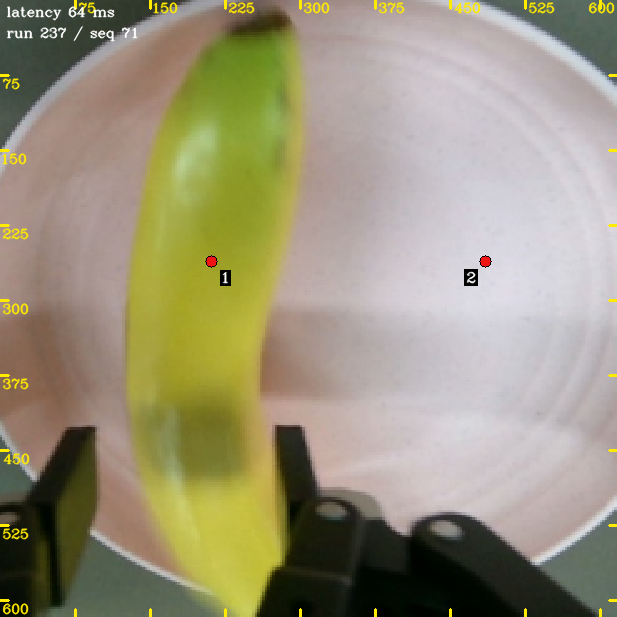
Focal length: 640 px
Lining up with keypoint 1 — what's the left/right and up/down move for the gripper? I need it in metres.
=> right by 0.008 and up by 0.054
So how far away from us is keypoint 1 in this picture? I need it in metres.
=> 0.148
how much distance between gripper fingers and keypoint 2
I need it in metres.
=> 0.099
